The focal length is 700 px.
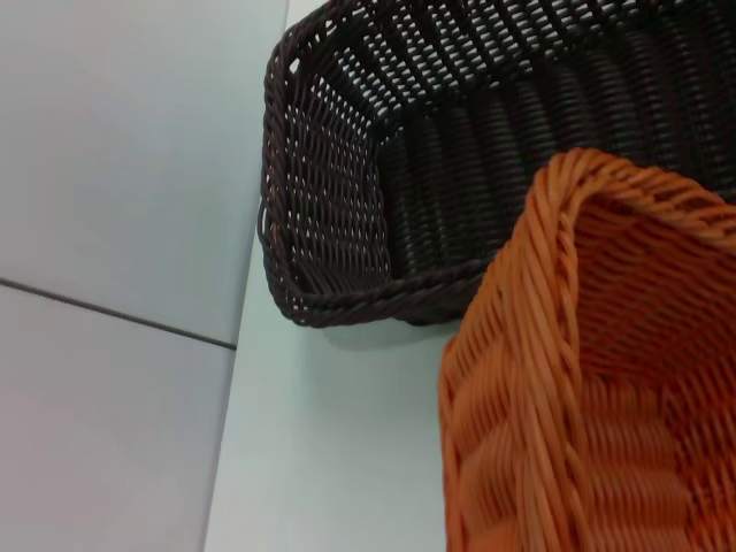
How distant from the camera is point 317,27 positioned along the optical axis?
1.442 feet

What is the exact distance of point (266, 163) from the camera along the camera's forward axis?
15.73 inches

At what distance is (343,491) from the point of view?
433 millimetres

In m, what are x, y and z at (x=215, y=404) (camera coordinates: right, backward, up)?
(-0.104, -0.504, -0.090)

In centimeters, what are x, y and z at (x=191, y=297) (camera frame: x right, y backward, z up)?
(-11.8, -49.1, -1.3)

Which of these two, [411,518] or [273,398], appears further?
[273,398]

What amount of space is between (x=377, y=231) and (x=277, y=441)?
157 mm

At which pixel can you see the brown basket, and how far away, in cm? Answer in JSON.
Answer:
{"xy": [460, 161], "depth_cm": 44.6}

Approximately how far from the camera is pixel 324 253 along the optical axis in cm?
39.5

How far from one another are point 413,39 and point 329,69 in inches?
2.22

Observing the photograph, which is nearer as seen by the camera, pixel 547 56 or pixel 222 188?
pixel 547 56

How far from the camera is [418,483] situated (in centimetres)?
40.7

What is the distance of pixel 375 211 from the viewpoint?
1.488ft

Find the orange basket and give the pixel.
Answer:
[598, 392]

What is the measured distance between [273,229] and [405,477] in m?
0.165

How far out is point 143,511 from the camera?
44.8 centimetres

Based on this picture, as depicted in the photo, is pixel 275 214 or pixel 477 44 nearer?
pixel 275 214

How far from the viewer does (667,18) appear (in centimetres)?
40.1

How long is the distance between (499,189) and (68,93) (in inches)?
10.35
